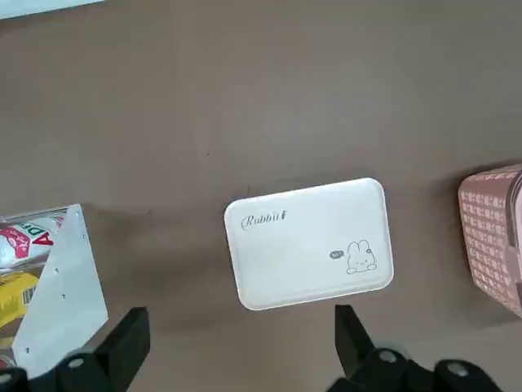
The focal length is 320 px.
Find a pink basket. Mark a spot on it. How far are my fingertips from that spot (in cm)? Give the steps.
Where the fingertips would meet: at (244, 308), depth ≈ 15.6 cm
Pink basket: at (493, 232), depth ≈ 50.4 cm
Forward = object depth − fingertip depth = 50.4 − 15.6 = 34.8 cm
Right of the fingertips ≈ 38.0 cm
Down from the fingertips ≈ 0.2 cm
Total distance = √(forward² + right² + down²) = √(34.8² + 38.0² + 0.2²) = 51.5 cm
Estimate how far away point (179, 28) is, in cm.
56.6
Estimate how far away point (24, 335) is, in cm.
41.8
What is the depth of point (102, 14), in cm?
56.1
